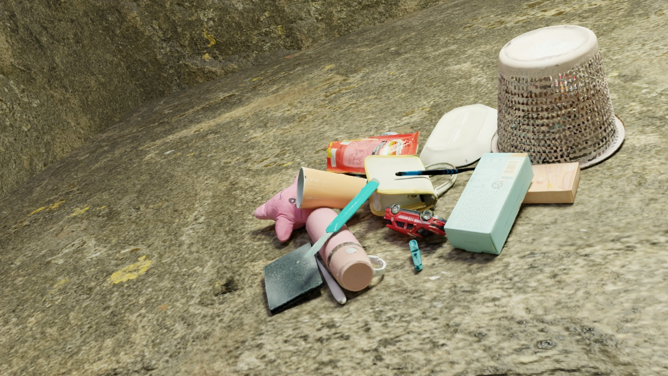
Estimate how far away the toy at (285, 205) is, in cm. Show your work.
Endpoints: (254, 215), (301, 177)
True size ≈ 12.3 cm
Size in pixels = √((301 − 254)² + (215 − 177)²) = 60 px
Focal length ≈ 480 px
Depth = focal length × true size / size in pixels = 480 × 12.3 / 60 = 98.4 cm
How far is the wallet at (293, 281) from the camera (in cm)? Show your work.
Endpoints: (265, 291), (316, 262)
True size ≈ 9.8 cm
Size in pixels = √((316 − 265)² + (291 − 262)²) = 59 px
Depth = focal length × true size / size in pixels = 480 × 9.8 / 59 = 79.7 cm
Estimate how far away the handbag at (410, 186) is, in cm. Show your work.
Endpoints: (365, 175), (457, 175)
True size ≈ 17.4 cm
Size in pixels = 457 − 365 = 92 px
Depth = focal length × true size / size in pixels = 480 × 17.4 / 92 = 90.8 cm
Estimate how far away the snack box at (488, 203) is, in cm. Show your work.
Endpoints: (511, 153), (467, 250)
True size ≈ 16.6 cm
Size in pixels = √((511 − 467)² + (250 − 153)²) = 107 px
Depth = focal length × true size / size in pixels = 480 × 16.6 / 107 = 74.5 cm
